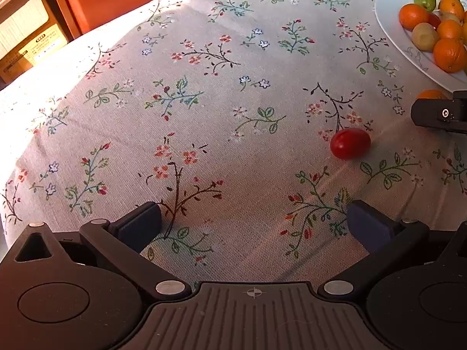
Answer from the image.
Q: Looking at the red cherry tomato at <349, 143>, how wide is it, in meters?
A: 0.019 m
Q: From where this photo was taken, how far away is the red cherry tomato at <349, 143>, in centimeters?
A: 16.3 cm
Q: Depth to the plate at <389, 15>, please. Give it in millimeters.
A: 246 mm
